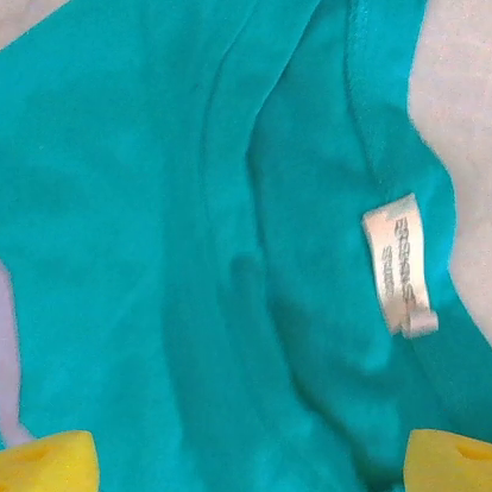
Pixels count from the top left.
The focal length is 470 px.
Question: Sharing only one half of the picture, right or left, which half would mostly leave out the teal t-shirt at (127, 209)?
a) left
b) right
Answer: b

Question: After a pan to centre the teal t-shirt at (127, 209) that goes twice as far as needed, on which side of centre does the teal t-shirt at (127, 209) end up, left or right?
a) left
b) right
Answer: b

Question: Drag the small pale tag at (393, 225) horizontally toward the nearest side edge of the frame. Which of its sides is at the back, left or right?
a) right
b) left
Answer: b

